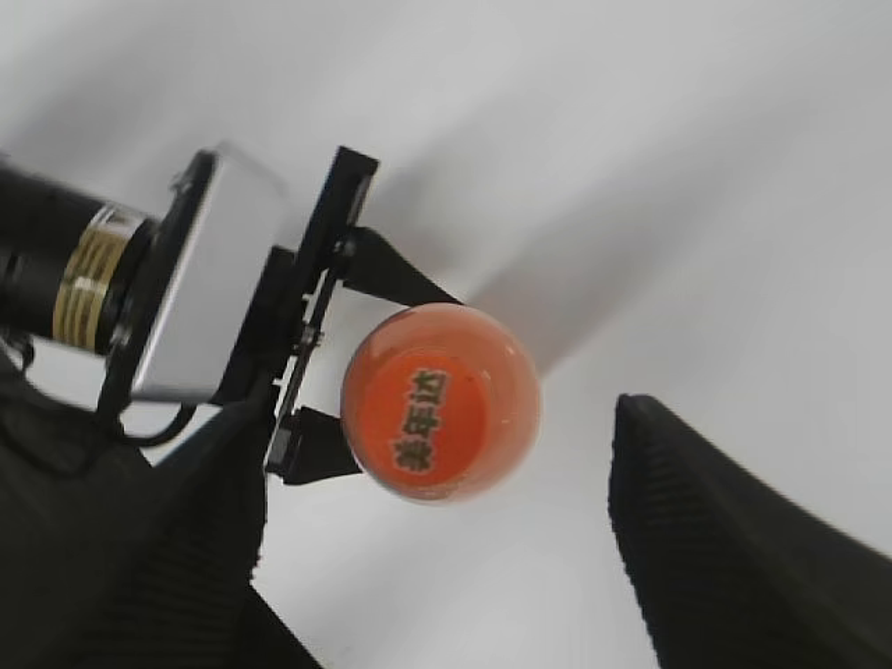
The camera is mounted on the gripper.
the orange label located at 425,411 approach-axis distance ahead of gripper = 2.8 cm
